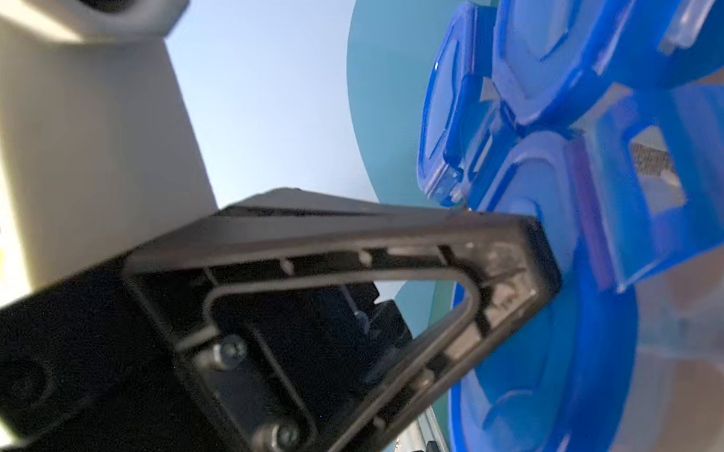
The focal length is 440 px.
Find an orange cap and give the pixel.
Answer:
[695,399]

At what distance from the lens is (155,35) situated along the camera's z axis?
12.2 centimetres

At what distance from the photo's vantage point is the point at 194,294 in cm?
10.3

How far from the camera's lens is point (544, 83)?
0.102 metres

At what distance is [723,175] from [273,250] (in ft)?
0.264

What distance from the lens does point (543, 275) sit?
0.073 meters

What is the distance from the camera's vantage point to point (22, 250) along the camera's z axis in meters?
0.107

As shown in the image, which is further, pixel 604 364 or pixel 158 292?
pixel 158 292

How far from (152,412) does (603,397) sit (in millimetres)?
89

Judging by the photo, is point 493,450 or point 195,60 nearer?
point 493,450

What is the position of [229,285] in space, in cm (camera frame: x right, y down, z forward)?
(-2.5, 1.2, 9.7)

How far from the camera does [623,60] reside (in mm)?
81

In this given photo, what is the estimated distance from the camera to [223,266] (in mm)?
98

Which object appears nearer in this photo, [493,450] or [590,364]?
[590,364]

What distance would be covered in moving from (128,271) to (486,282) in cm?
7.0

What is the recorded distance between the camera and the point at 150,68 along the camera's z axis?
0.129 metres

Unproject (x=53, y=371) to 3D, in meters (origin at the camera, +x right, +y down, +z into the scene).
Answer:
(-0.051, 0.024, 0.090)

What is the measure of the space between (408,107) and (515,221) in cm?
69.8
